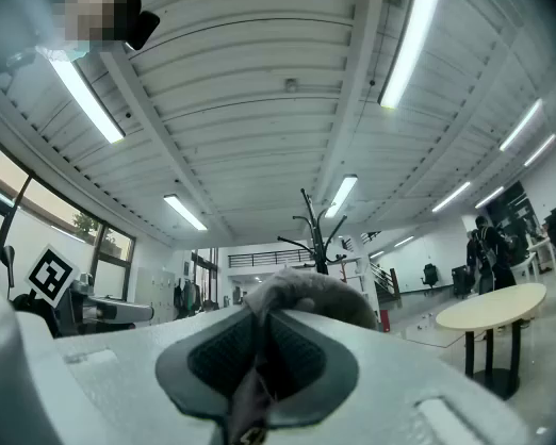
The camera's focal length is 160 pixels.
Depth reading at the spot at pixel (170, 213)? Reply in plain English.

Along the camera's viewing axis, the spot at pixel (170, 213) is 2.92 m out.

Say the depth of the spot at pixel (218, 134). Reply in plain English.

From where the picture was taken, the spot at pixel (218, 134) is about 1.62 m away.

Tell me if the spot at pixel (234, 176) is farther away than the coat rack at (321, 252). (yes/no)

yes

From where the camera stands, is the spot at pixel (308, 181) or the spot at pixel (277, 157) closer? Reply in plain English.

The nearer to the camera, of the spot at pixel (308, 181) and the spot at pixel (277, 157), is the spot at pixel (277, 157).

